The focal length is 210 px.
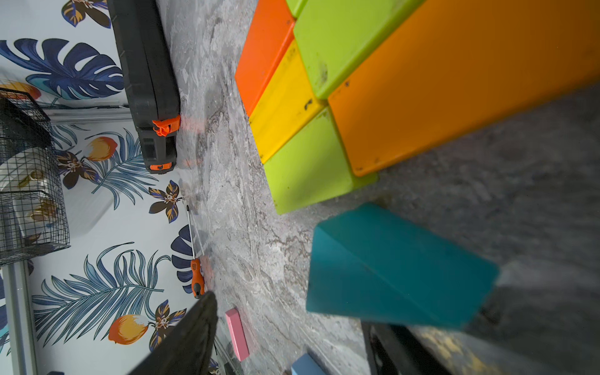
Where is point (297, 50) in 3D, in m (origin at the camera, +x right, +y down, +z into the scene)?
(0.003, -0.049, 0.083)

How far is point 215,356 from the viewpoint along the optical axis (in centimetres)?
60.9

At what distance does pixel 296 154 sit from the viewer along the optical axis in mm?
96

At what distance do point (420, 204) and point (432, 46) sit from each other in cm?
4.4

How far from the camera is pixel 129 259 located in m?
0.620

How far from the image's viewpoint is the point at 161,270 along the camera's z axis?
0.646m

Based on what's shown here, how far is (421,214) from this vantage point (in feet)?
0.232

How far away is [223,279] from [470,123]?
38.7 centimetres

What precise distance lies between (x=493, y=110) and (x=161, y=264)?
792mm

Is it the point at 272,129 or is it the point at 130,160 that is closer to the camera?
the point at 272,129

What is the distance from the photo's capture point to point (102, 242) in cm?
60.4

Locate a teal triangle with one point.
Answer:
(389,266)

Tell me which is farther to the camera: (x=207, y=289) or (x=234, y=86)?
(x=207, y=289)

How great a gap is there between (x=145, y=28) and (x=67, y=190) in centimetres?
52.5

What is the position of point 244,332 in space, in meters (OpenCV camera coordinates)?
(-0.066, 0.198, 0.300)

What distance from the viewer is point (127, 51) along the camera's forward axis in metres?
0.359

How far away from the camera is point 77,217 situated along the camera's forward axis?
1.961 feet

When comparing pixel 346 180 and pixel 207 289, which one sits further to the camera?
pixel 207 289
